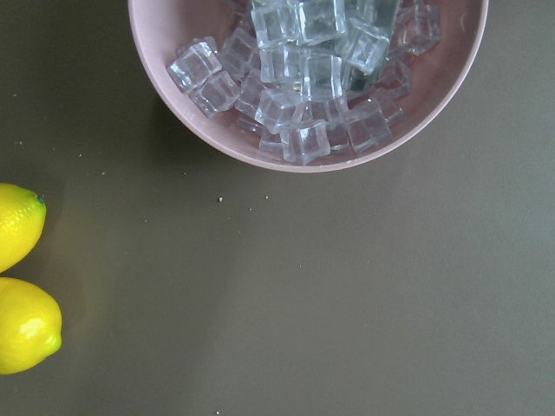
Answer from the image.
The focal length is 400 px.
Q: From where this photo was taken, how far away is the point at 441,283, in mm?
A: 321 mm
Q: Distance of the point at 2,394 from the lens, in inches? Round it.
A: 13 in
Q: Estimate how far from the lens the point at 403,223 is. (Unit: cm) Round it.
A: 32 cm
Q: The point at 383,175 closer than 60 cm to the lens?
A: yep
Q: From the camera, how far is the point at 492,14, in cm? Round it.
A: 31 cm
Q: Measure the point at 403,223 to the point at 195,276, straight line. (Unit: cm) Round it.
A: 17 cm
